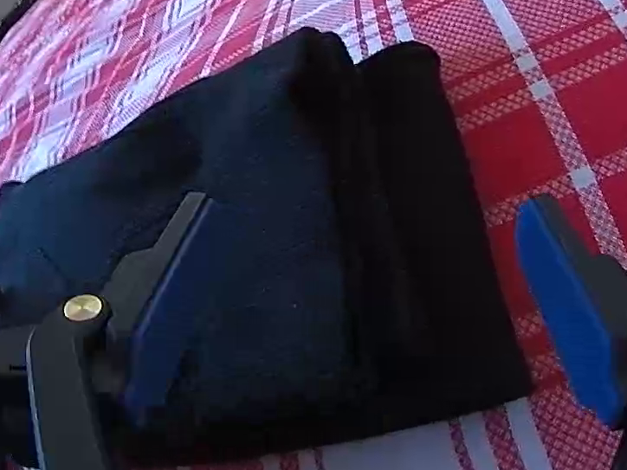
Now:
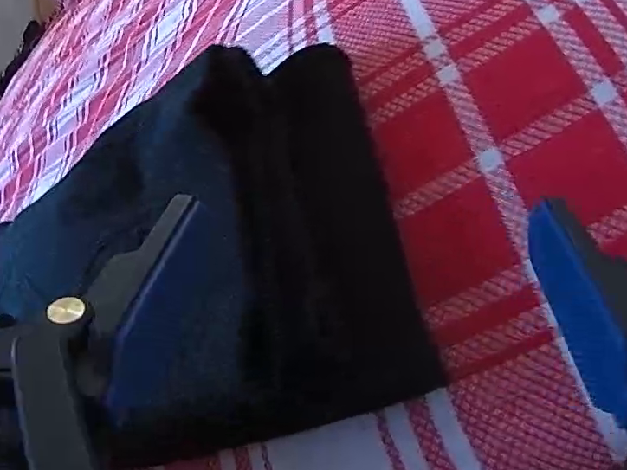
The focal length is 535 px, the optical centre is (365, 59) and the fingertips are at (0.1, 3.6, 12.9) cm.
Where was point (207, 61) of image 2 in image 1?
[298, 44]
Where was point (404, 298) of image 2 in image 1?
[495, 306]
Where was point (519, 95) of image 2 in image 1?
[613, 118]
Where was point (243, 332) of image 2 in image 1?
[331, 329]
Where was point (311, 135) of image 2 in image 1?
[402, 133]
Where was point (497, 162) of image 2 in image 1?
[590, 180]
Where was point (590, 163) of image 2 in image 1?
out of view
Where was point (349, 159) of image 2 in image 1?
[442, 162]
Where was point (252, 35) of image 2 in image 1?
[311, 22]
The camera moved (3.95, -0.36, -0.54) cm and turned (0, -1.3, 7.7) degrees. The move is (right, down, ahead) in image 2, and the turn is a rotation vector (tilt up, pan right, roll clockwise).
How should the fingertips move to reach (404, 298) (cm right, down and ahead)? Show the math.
Same point in image 1: (495, 306)
Lens distortion: too large to triangulate
Depth by eye ≈ 14.5 cm
Right of the camera ≈ 1.1 cm
Down from the camera ≈ 7.0 cm
From the fingertips = (right, down, depth) - fingertips = (1.1, 7.0, 14.5) - (0.1, 3.6, 12.9) = (1.0, 3.4, 1.6) cm
Between the fingers? no
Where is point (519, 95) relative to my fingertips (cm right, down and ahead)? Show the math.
Same point in image 1: (613, 118)
Lens distortion: too large to triangulate
Depth by eye ≈ 17.2 cm
Right of the camera ≈ 5.1 cm
Down from the camera ≈ 1.2 cm
From the fingertips = (right, down, depth) - fingertips = (5.1, 1.2, 17.2) - (0.1, 3.6, 12.9) = (5.0, -2.4, 4.3) cm
Between the fingers? no
